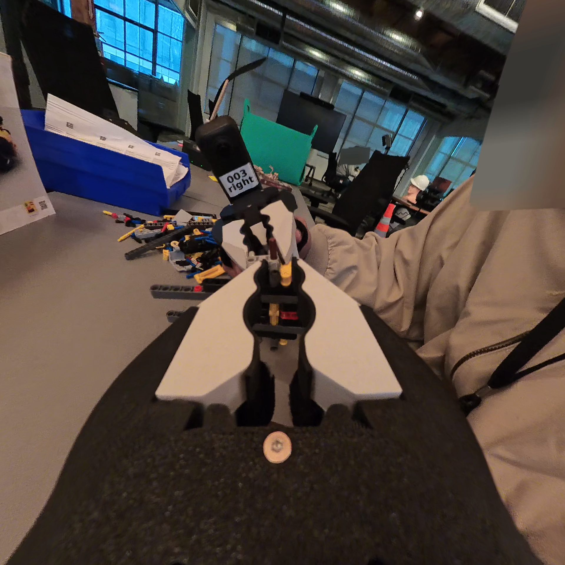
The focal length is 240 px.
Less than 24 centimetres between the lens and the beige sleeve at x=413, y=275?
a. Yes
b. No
b.
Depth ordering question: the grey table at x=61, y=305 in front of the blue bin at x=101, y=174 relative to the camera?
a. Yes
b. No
a.
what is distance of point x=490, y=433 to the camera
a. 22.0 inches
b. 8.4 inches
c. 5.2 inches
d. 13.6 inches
b.
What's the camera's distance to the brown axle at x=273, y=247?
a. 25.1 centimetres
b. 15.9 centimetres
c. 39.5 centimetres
b.
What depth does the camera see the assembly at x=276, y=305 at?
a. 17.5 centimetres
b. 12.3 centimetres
a.
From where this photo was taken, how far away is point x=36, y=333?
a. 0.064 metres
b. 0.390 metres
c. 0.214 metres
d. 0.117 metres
c.
